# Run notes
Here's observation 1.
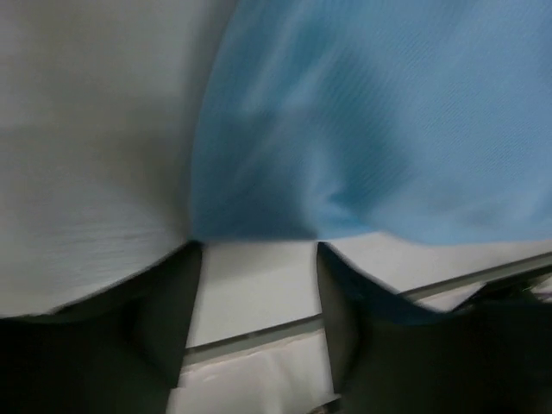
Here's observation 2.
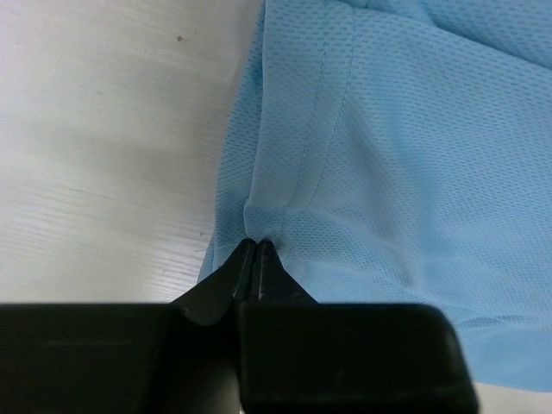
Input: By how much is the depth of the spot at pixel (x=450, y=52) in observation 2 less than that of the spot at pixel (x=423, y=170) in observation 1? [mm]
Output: 44 mm
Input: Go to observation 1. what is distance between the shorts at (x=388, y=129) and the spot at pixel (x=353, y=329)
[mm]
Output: Around 75 mm
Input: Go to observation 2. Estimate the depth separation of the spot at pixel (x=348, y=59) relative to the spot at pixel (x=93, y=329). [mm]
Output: Around 68 mm
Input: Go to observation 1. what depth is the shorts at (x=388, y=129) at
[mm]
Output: Around 123 mm
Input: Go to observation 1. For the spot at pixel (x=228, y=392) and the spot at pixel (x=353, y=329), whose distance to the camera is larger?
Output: The spot at pixel (x=228, y=392)
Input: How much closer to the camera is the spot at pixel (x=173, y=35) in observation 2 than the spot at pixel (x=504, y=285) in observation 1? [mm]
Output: 336 mm
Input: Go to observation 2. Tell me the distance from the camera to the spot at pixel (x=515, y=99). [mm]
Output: Around 109 mm
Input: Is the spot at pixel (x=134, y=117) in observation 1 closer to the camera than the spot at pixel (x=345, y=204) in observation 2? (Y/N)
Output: Y
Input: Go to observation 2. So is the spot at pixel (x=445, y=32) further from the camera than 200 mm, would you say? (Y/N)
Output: N
